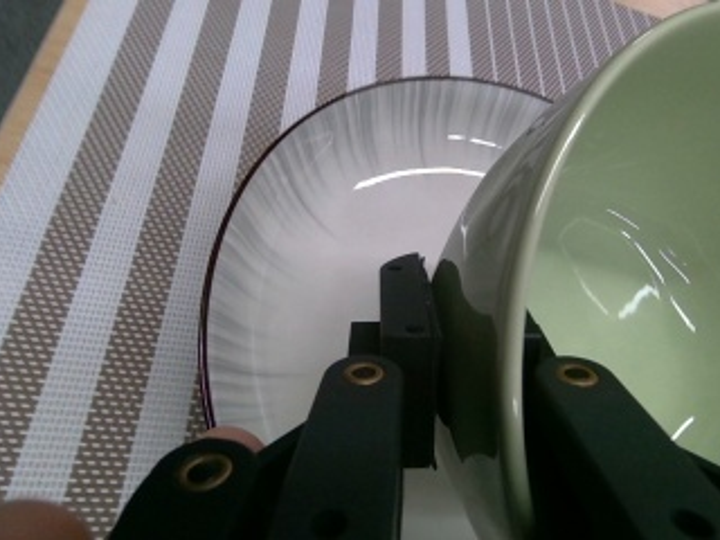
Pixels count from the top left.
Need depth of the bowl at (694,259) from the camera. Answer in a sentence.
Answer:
I'd say 156 mm.
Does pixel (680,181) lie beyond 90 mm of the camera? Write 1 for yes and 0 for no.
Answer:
1
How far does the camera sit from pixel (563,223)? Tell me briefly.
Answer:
151 mm or so.
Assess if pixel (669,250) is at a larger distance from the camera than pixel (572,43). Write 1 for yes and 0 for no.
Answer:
0
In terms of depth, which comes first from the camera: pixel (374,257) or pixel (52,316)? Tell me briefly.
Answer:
Pixel (52,316).
